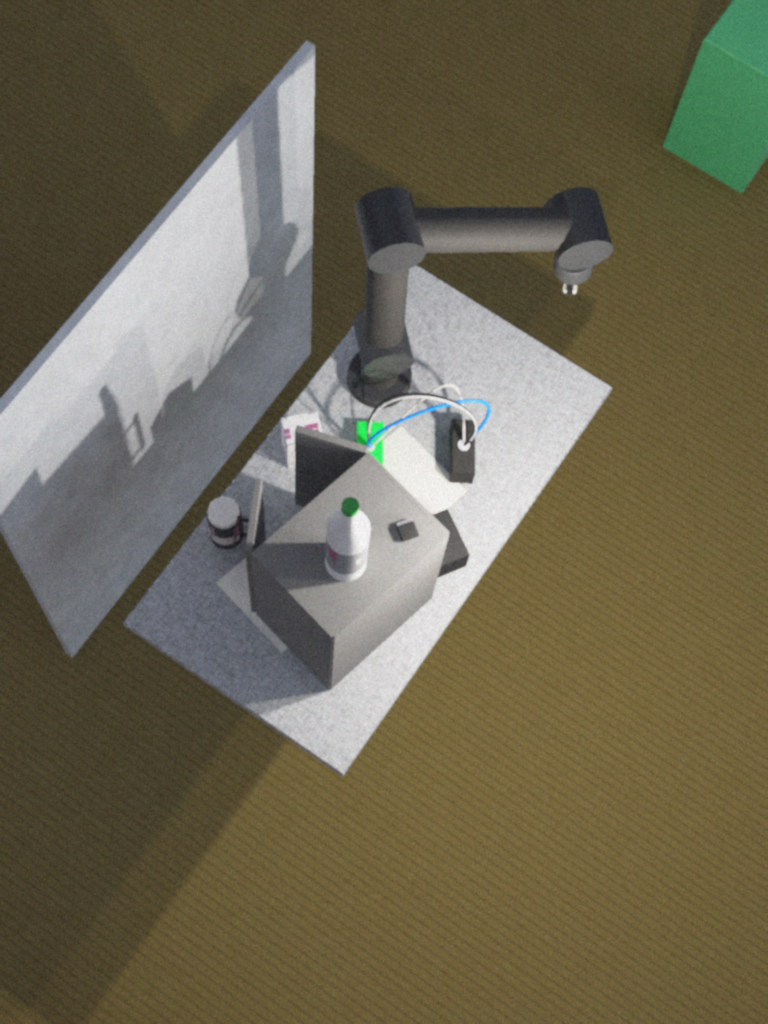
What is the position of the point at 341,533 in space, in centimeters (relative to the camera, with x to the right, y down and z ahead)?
(-7.3, 3.7, 272.2)

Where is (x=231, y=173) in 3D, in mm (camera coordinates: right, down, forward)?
(-301, -669, 3141)

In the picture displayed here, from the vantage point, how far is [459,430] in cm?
340.2

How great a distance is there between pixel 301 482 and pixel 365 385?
323mm

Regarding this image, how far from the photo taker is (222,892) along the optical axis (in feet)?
12.892

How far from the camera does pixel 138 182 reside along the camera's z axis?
4.604 metres

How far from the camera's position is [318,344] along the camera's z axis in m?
4.455

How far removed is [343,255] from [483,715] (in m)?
1.388

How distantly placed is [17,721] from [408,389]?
4.572 ft

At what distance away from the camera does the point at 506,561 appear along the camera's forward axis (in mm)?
4262

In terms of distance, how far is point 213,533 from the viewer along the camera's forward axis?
3.279 meters

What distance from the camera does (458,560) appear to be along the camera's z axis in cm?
329.8

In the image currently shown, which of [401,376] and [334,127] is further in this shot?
[334,127]

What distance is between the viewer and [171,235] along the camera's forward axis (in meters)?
3.053

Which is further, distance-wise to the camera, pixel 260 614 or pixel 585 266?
pixel 260 614

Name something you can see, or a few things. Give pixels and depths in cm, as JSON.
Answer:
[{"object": "bottle", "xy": [347, 541], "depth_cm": 273.2}]

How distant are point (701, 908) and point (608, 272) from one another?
70.60 inches
